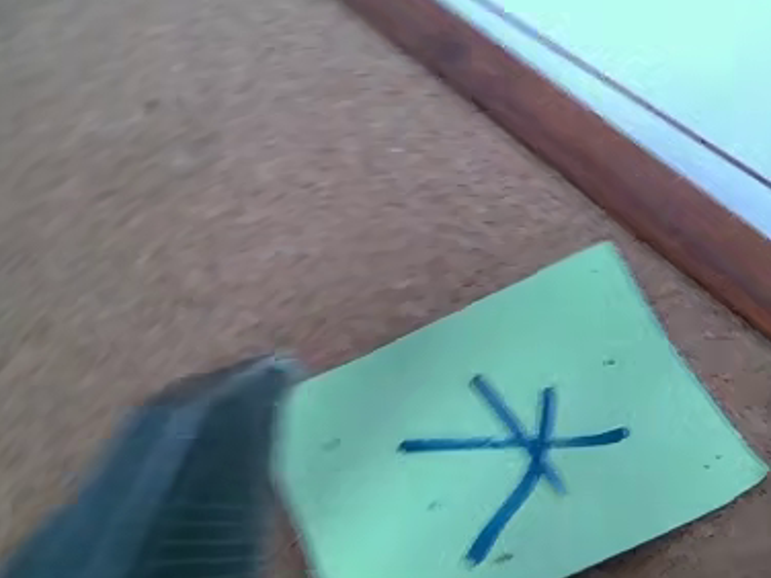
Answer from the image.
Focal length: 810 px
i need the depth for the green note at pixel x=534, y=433 5.3 in.
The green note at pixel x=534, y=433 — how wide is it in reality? 2.7 in.
